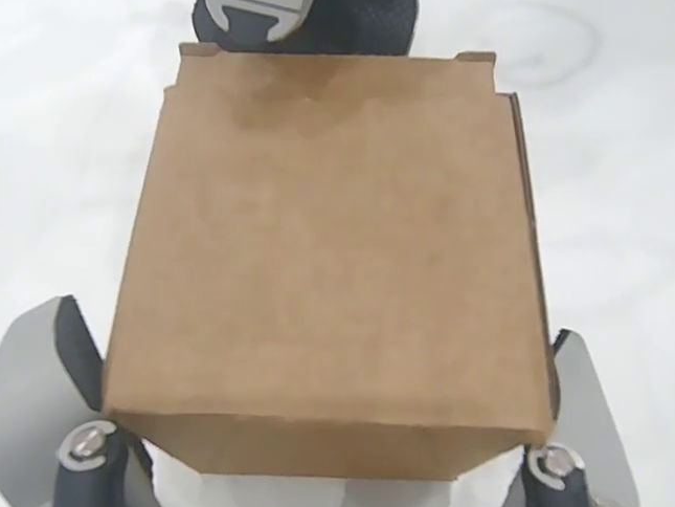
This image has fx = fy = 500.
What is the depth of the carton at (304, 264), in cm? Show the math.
Real size ≈ 8.0 cm
Edges: (126, 259), (540, 271)
Size in the image = √((540 - 126)² + (271 - 259)²) = 414 px
Depth = focal length × real size / size in the image = 500 × 8.0 / 414 = 9.7 cm
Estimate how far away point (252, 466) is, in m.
0.142
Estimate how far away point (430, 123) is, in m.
0.111
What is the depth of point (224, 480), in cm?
15.9
